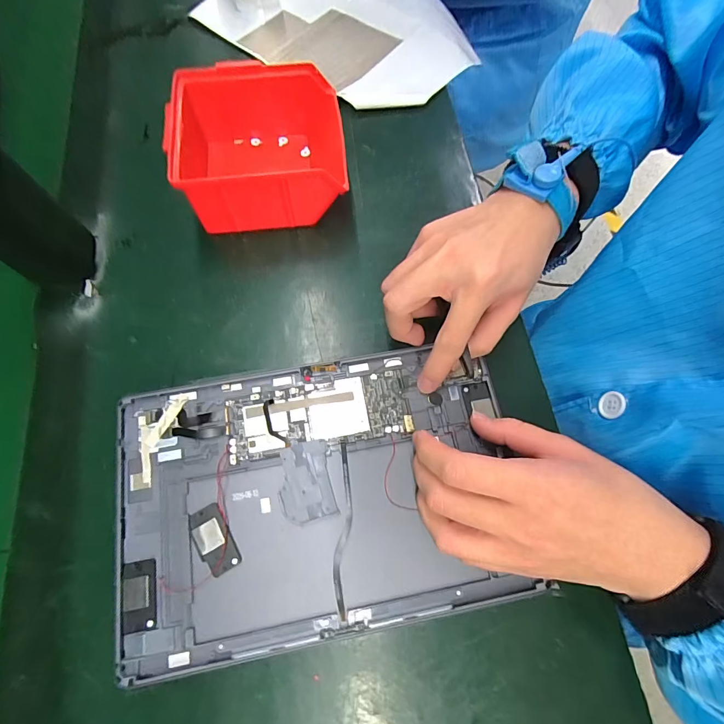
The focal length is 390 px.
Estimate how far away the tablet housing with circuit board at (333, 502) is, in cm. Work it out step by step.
Endpoints: (116, 543), (499, 452)
Actual size ~ 25.7 cm
Size in pixels = sqrt((499 - 116)**2 + (543 - 452)**2) = 394 px
Depth = focal length * actual size / size in pixels = 390 * 25.7 / 394 = 25.4 cm
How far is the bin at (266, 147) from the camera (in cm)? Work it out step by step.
Endpoints: (162, 147), (345, 147)
Actual size ~ 15.7 cm
Size in pixels = 345 - 162 = 183 px
Depth = focal length * actual size / size in pixels = 390 * 15.7 / 183 = 33.5 cm
